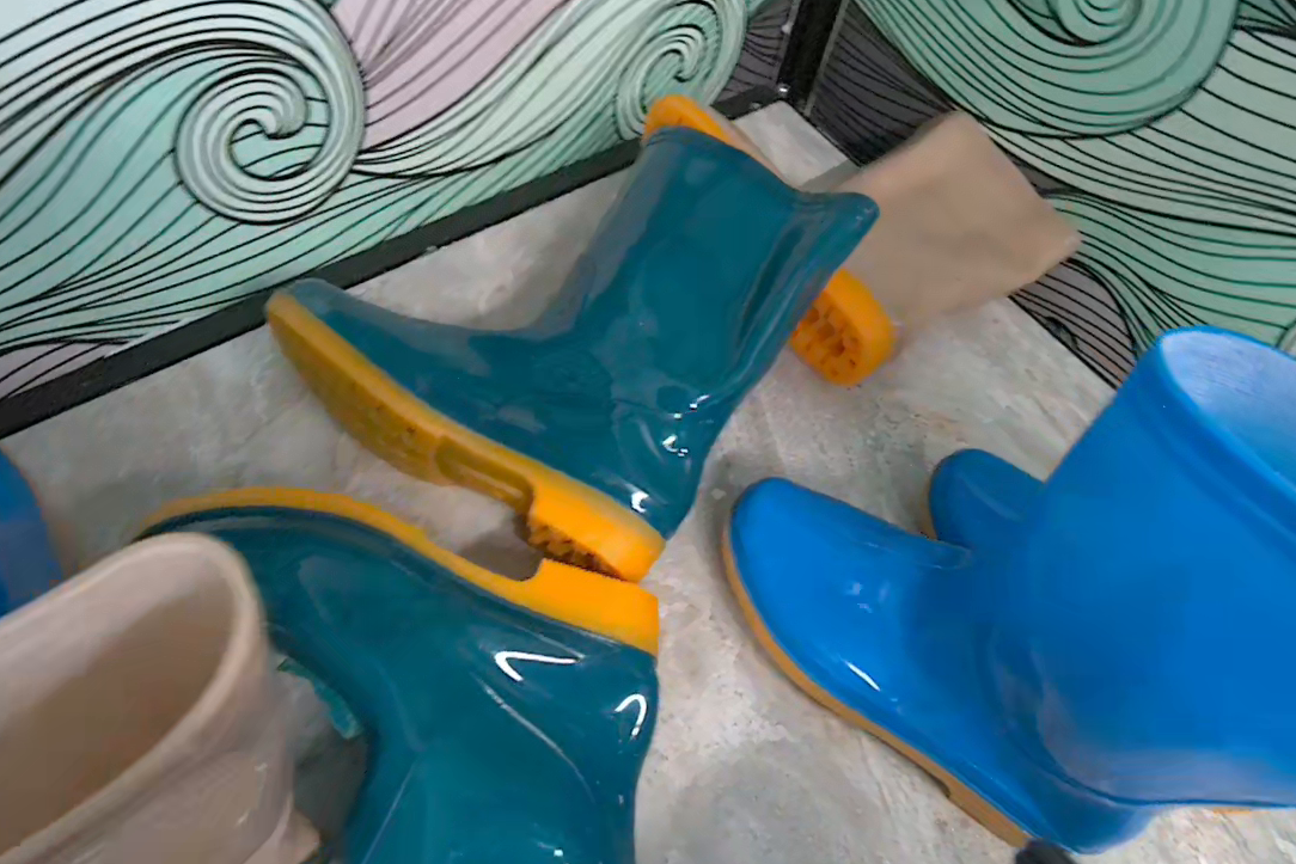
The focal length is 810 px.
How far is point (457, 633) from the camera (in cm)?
34.9
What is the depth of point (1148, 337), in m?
0.661
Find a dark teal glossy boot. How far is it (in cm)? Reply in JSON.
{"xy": [494, 679], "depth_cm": 34.8}
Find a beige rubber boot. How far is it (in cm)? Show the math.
Location: (972, 236)
Edge pixels: (856, 170), (949, 313)
Apparent size = √((949 − 856)² + (313 − 170)²) = 171 px
Actual size ≈ 13.0 cm
Depth = focal length × actual size / apparent size = 810 × 13.0 / 171 = 61.6 cm
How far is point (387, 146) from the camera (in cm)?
53.7
